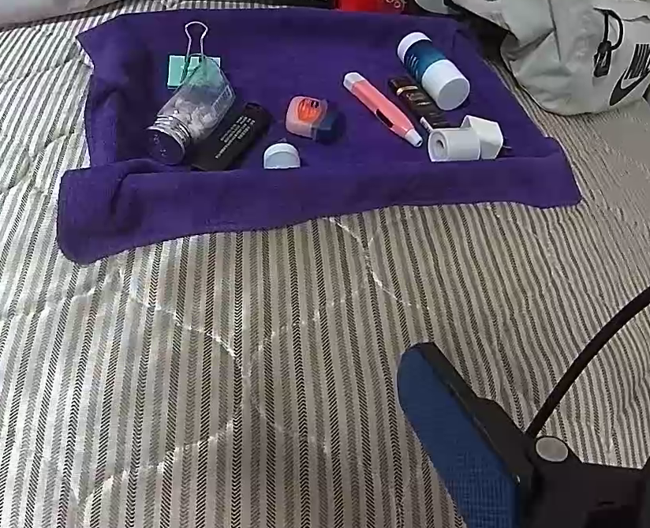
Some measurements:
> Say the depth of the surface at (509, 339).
0.289 metres.
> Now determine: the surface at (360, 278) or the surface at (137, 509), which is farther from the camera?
The surface at (360, 278).
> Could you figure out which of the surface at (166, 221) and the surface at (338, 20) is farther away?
The surface at (338, 20).
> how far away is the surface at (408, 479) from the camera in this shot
0.228 metres.
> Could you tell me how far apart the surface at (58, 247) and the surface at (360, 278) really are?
0.182 metres.
